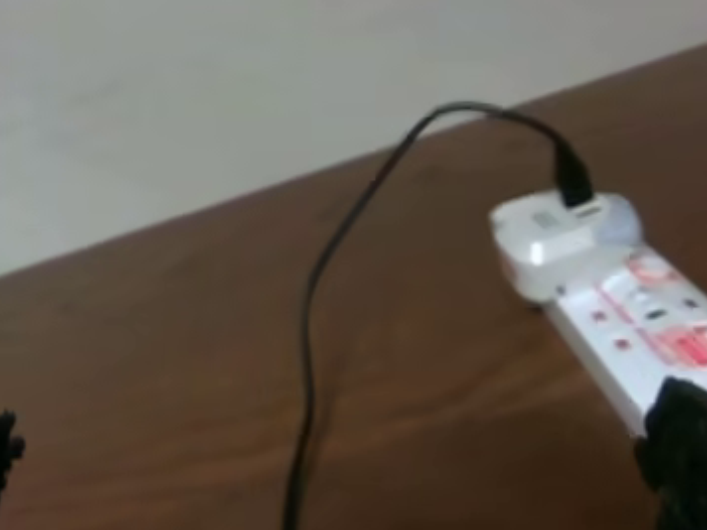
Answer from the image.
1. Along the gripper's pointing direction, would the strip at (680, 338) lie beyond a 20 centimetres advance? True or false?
False
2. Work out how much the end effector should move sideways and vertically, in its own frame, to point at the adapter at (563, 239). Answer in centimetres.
It's 12.9 centimetres to the right and 7.4 centimetres down in the gripper's frame.
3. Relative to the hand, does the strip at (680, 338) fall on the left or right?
I'd say right.
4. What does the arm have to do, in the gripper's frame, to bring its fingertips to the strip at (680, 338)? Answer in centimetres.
The fingertips will meet the strip at (680, 338) after a gripper-frame move of 16.6 centimetres to the right, 9.7 centimetres down and 16.8 centimetres forward.
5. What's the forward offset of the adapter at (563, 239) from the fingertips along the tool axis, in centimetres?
I'd say 22.1 centimetres.
